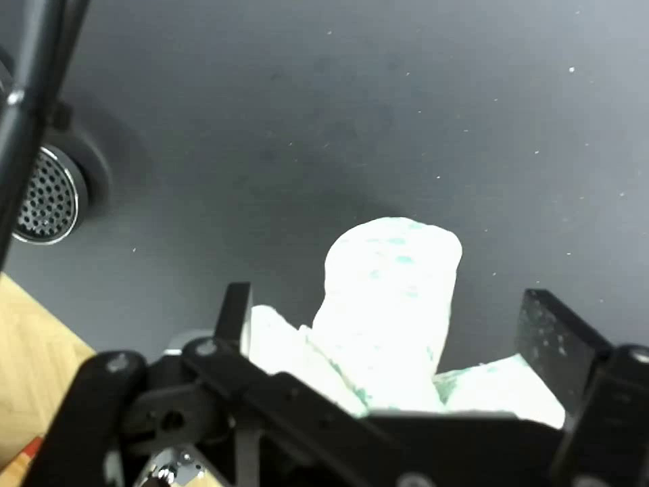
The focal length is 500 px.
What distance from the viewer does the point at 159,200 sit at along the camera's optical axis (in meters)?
0.434

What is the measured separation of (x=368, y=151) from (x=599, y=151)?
6.57 inches

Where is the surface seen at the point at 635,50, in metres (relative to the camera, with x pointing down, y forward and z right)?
(-0.130, 0.349, 0.208)

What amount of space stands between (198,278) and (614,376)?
0.394 m

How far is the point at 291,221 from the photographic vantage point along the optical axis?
424 millimetres

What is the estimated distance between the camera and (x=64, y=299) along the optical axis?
0.488 meters

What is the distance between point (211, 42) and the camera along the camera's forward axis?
0.380m

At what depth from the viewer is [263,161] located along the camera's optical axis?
0.408 m

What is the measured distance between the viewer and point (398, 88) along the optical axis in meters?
0.375

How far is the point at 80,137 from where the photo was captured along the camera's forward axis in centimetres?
42.2

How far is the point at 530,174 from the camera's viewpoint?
1.265 ft

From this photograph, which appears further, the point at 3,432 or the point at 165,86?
the point at 3,432

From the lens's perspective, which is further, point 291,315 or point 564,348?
point 291,315

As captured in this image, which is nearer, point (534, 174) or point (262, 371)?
point (262, 371)

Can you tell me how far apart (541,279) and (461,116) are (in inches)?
5.85

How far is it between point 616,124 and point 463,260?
5.68 inches

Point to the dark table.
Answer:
(292, 101)

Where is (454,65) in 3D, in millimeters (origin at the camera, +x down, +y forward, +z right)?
(-128, 365, 93)

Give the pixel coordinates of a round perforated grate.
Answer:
(45, 197)
